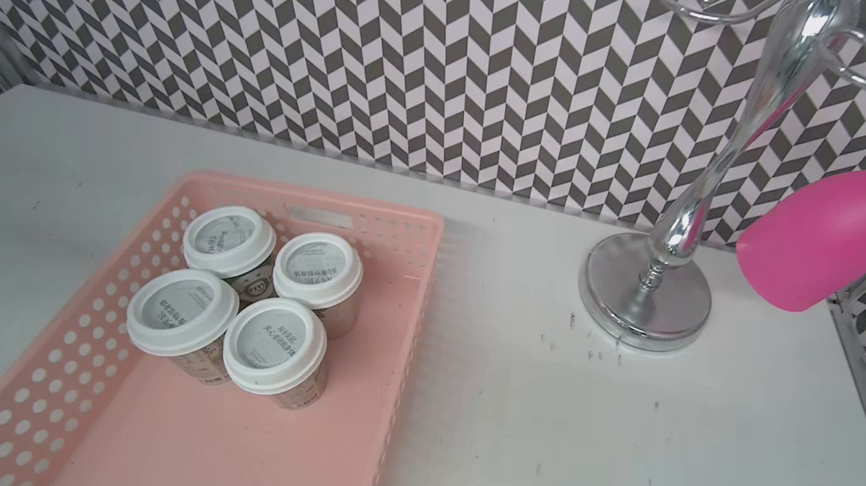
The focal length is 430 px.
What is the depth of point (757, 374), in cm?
46.2
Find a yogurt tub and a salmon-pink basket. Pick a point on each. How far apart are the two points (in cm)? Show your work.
Yogurt tub: pixel (178, 315), depth ≈ 33.4 cm
Salmon-pink basket: pixel (110, 474), depth ≈ 32.6 cm
Gap across the image ≈ 12.2 cm
Depth gap = 33.4 - 32.6 = 0.8 cm
Total distance = √(gap across the image² + depth gap²) = √(12.2² + 0.8²) = 12.2 cm
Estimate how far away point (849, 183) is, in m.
0.309
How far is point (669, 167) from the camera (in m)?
0.506
